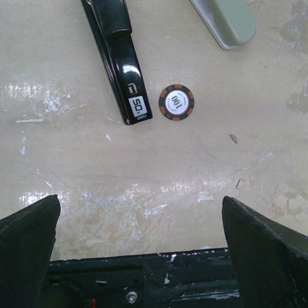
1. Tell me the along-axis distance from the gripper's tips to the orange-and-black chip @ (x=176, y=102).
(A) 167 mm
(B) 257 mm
A
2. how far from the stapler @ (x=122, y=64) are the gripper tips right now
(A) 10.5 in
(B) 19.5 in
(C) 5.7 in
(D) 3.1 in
C
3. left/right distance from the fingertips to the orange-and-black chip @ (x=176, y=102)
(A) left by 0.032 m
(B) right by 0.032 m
B
